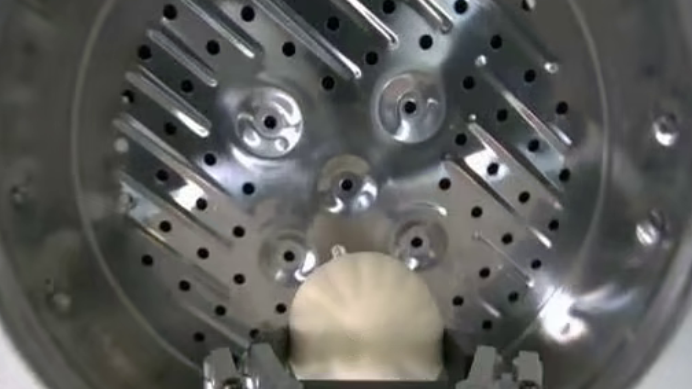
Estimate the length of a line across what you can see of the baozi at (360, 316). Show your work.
Actual size ≈ 7.9 cm
Endpoints: (289, 316), (441, 316)
Size in pixels = 441 - 289 = 152 px
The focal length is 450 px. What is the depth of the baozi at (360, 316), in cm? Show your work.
Depth = focal length × actual size / size in pixels = 450 × 7.9 / 152 = 23.4 cm
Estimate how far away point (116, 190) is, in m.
0.23
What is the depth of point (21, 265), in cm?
18.8
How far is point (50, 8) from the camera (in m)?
0.18
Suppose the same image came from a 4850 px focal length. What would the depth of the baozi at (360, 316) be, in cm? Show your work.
Depth = focal length × actual size / size in pixels = 4850 × 7.9 / 152 = 252.1 cm
